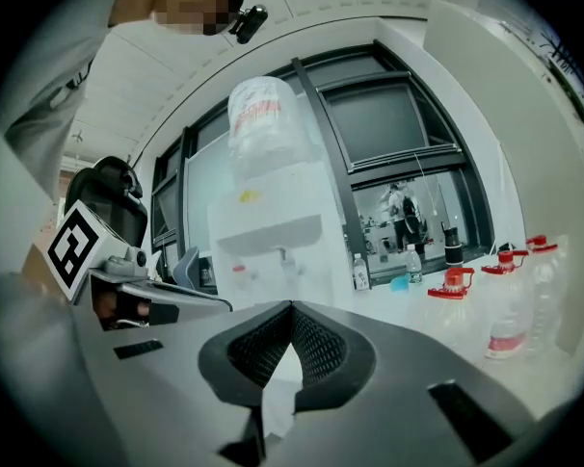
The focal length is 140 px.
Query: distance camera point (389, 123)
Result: Roughly 84.0 centimeters from the viewpoint.
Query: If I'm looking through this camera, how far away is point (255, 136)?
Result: I'd estimate 34.2 centimeters.
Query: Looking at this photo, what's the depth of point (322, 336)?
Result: Around 6.6 centimeters.
